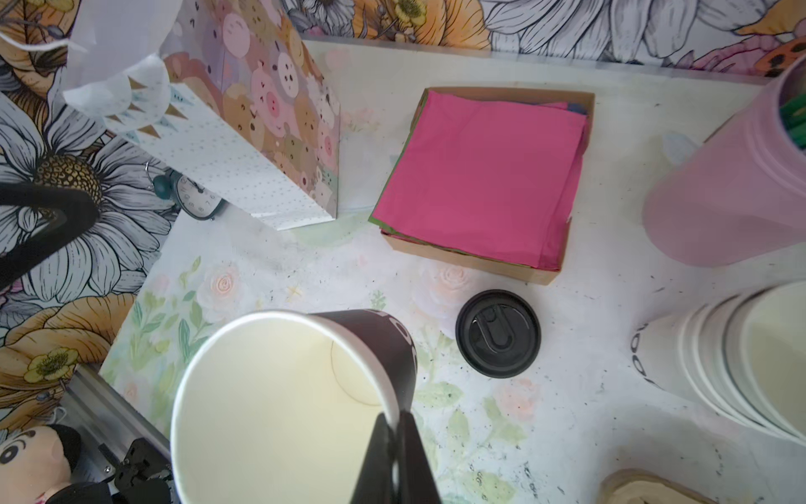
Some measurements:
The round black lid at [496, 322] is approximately 3 inches in width.
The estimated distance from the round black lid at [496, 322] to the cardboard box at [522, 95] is 11 inches.
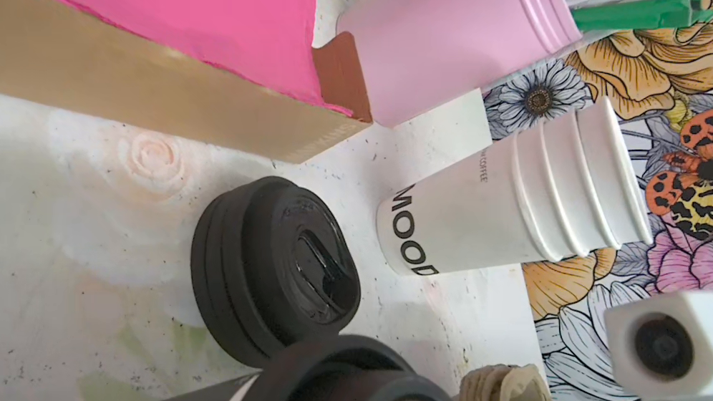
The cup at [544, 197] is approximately 3 inches in width.
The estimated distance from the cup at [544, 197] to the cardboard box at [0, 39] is 11 inches.
